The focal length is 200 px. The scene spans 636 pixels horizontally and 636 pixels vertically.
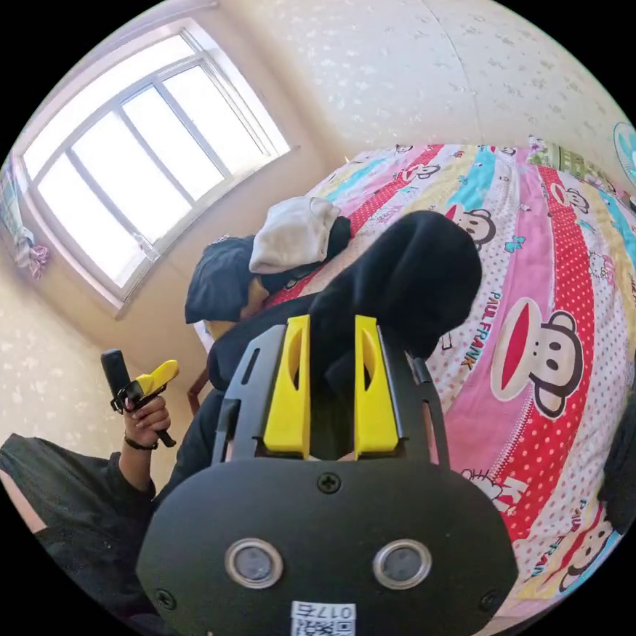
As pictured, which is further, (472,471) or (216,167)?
(216,167)

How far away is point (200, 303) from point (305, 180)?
67.08 inches

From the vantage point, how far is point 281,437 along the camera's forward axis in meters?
0.060

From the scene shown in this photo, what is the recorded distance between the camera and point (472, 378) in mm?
265

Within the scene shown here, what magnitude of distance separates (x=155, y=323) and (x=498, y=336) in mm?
1988

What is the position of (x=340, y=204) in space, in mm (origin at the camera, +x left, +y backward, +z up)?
(-104, -894, 548)

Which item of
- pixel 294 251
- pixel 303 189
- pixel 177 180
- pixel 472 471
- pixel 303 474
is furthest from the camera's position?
pixel 303 189

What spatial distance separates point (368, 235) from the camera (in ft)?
2.034

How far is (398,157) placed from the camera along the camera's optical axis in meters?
1.042

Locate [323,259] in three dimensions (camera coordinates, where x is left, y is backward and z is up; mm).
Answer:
(-14, -567, 166)

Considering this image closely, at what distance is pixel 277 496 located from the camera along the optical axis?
0.129 feet

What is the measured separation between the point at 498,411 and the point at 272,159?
213.7 cm

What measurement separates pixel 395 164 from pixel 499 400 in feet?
4.316

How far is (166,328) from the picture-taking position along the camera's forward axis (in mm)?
1433

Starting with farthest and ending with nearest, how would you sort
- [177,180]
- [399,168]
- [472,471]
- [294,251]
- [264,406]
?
[177,180] → [399,168] → [294,251] → [472,471] → [264,406]

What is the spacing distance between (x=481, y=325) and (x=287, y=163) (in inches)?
78.34

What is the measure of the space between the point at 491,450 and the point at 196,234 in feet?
6.221

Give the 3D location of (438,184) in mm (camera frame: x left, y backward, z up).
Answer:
(-479, -633, 545)

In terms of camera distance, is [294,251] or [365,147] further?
[365,147]

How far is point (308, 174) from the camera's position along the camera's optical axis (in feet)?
5.536

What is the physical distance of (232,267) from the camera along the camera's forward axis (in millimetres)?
579

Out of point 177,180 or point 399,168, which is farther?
point 177,180

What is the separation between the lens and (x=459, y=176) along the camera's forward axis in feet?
2.028
